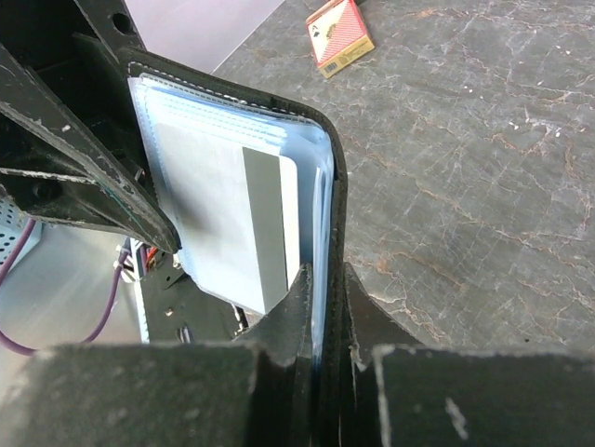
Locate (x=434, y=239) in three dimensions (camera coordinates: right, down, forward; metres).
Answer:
(0.106, 0.013, 0.303)

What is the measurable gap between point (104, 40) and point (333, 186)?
0.347 ft

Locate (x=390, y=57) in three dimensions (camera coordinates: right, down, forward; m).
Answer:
(0.099, -0.177, 0.420)

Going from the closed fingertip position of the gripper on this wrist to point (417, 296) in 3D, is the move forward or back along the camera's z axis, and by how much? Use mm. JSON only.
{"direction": "forward", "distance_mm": 142}

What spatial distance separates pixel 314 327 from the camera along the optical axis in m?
0.088

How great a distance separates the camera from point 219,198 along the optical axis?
0.146 m

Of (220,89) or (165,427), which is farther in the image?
(220,89)

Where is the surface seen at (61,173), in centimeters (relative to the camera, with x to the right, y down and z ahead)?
(-8.8, -1.9, 15.9)

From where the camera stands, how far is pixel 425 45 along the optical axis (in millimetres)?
397

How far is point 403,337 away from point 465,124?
0.298 meters

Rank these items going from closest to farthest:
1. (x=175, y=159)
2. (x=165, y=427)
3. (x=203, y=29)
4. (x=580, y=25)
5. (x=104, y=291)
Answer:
(x=165, y=427) → (x=175, y=159) → (x=580, y=25) → (x=104, y=291) → (x=203, y=29)

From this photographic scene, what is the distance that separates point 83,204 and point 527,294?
25.4 centimetres

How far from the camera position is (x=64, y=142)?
0.140 metres

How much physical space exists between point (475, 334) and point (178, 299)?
1.022 feet

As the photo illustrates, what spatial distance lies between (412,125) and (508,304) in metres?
0.185

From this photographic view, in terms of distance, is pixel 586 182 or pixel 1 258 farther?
pixel 1 258

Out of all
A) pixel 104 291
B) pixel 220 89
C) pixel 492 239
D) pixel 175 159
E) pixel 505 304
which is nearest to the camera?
pixel 220 89

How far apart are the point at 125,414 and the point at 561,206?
11.68 inches

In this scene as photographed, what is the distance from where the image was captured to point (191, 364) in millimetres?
34

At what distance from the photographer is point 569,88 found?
0.286m

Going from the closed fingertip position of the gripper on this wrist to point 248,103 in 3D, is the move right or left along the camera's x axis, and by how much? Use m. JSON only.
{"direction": "left", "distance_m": 0.026}

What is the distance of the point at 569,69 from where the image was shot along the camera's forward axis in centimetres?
29.3

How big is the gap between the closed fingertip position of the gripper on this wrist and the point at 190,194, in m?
0.060

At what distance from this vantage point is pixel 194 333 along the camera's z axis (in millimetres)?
413

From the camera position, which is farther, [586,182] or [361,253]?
[361,253]

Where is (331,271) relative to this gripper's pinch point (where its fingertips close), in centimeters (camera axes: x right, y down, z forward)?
(-0.3, -0.4, -4.0)

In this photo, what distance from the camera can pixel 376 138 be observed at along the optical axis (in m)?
0.382
